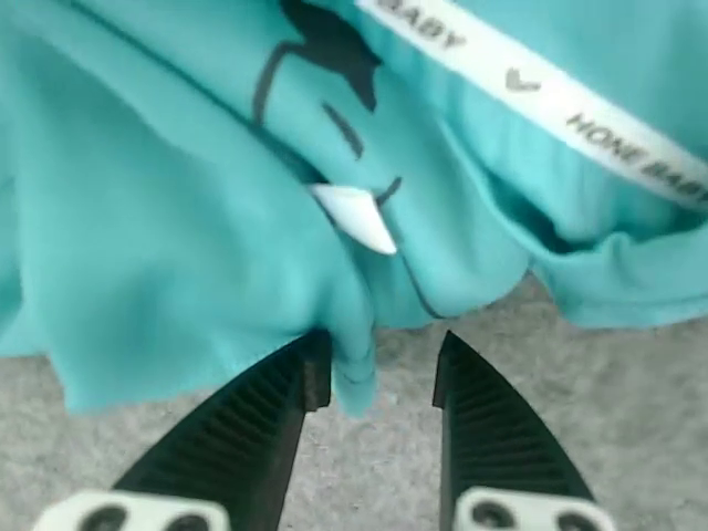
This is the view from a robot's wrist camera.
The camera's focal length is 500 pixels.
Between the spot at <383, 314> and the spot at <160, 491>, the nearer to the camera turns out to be the spot at <160, 491>.
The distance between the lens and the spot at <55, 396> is 15 centimetres.
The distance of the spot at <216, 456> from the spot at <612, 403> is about 11 centimetres.
